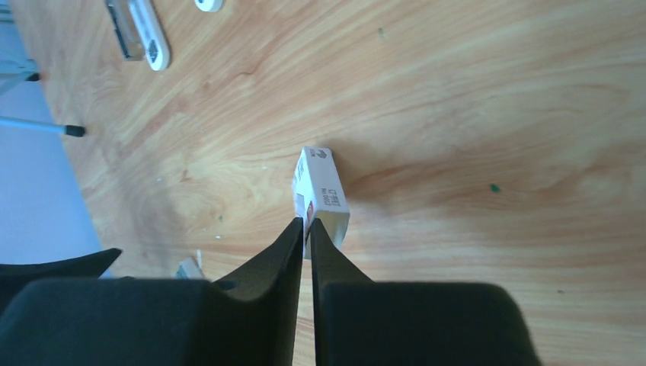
Question: Which object lies further away from the lens, the white box located at (324,191) or the spot at pixel (94,216)?
Answer: The spot at pixel (94,216).

Question: Between the spot at pixel (268,262) and the spot at pixel (576,248), how far is it? Use inches. No need to be exact.
Answer: 4 in.

Question: Estimate how far from the lens the spot at pixel (155,276) is. Use inches. No need to be exact.
Answer: 20 in.

Question: Between the white box located at (324,191) and the spot at pixel (94,216), how far is it? Use inches. No need to be exact.
Answer: 30 in.

